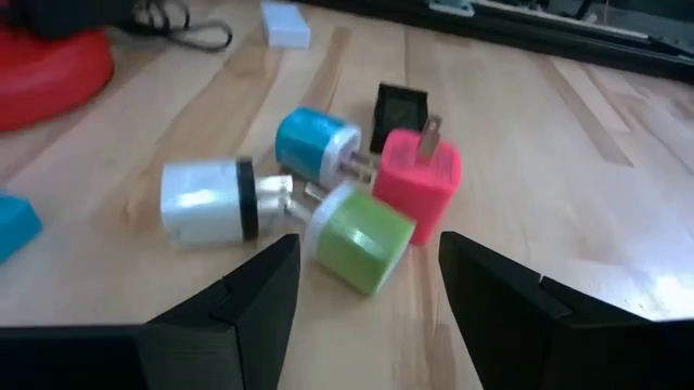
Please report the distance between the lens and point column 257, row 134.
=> 0.207 metres
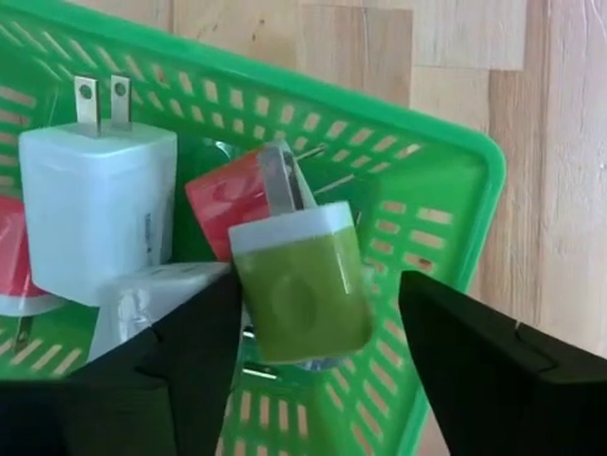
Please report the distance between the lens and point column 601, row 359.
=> 0.064 metres
